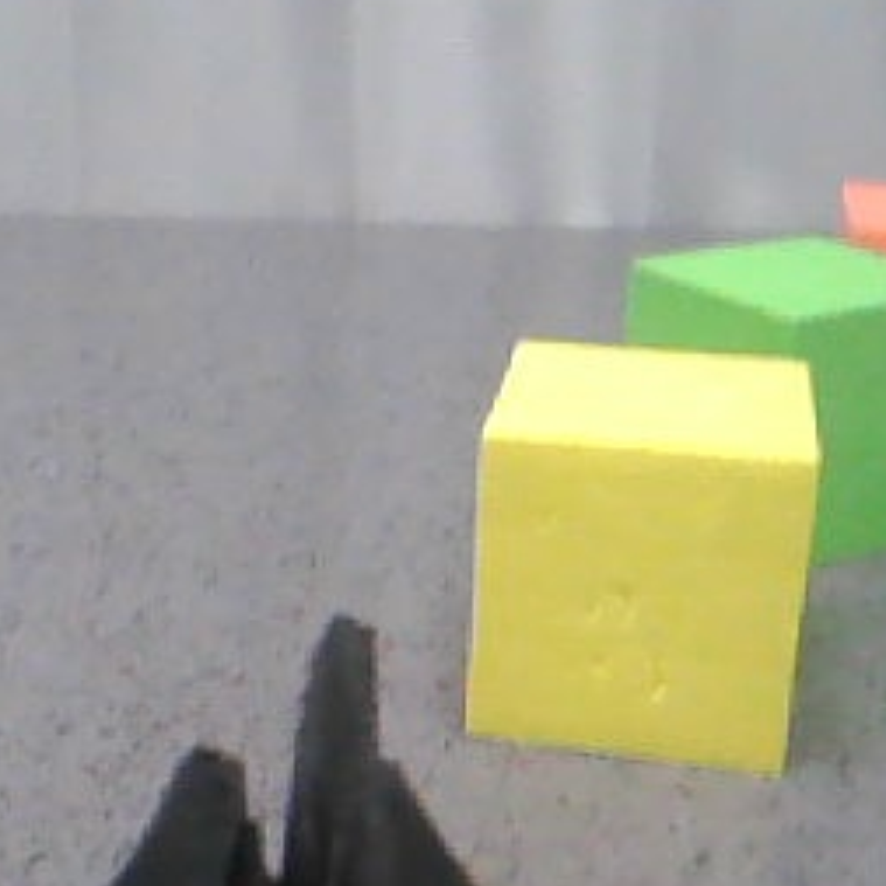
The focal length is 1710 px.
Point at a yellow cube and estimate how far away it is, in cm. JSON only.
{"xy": [642, 478], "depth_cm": 30.7}
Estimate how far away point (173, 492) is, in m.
0.455
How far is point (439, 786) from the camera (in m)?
0.315
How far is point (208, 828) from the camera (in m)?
0.111
